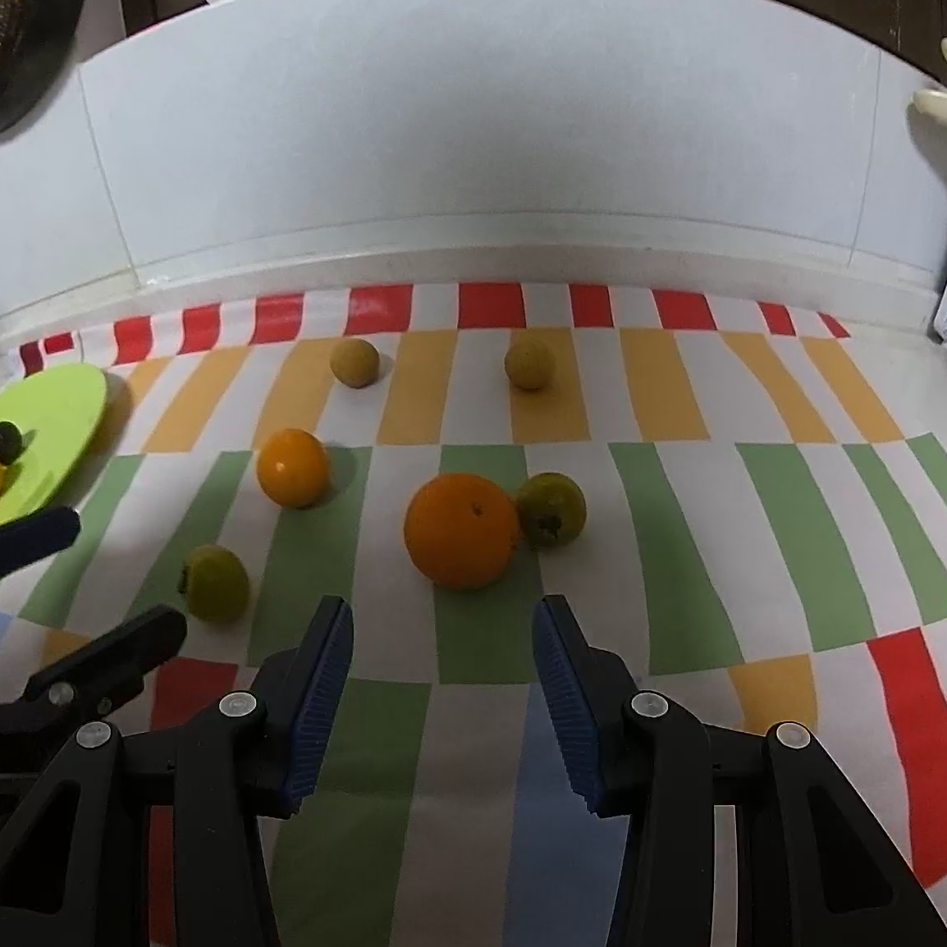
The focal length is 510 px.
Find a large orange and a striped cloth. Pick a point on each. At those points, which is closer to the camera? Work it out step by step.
Large orange: at (461, 528), depth ≈ 16.3 cm
Striped cloth: at (803, 482), depth ≈ 20.0 cm
Comparison: 16.3 < 20.0
Closer: large orange
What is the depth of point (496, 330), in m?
0.308
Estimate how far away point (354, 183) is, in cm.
29.2
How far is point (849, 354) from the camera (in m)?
0.268
